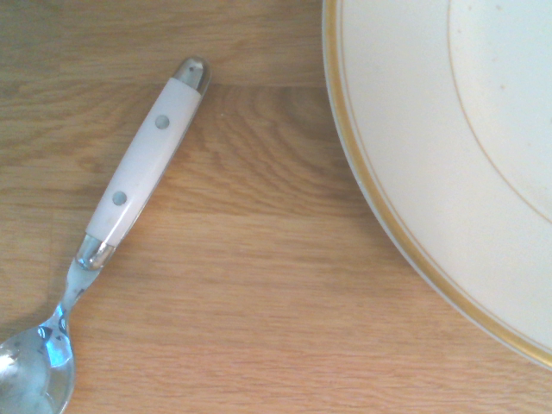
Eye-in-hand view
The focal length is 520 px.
(1) Is the spoon located at (130, 208) nearer than 10 cm to the camera or not?
a: Yes
b: No
Solution: b
(2) How far from the camera would you say the spot at pixel (185, 310) is?
a: 21 cm
b: 11 cm
Solution: a
(3) Which lies at a shorter distance from the camera: the spot at pixel (488, 258) or the spot at pixel (97, 15)?
a: the spot at pixel (97, 15)
b: the spot at pixel (488, 258)
Solution: b
(4) Quick one: depth of the spot at pixel (497, 100)?
a: 64 cm
b: 20 cm
c: 36 cm
Solution: b
(5) Checking: how far is the spot at pixel (4, 198) from my camera right now?
a: 21 cm
b: 5 cm
c: 10 cm
Solution: a
(6) Depth reading at the spot at pixel (398, 107)?
a: 30 cm
b: 49 cm
c: 79 cm
d: 19 cm
Solution: d
(7) what is distance of the spot at pixel (19, 201) to the camera
a: 42 cm
b: 11 cm
c: 21 cm
Solution: c
(8) What's the length of the vector from the spot at pixel (4, 198) to the spoon located at (130, 208)?
a: 12 cm
b: 6 cm
Solution: b
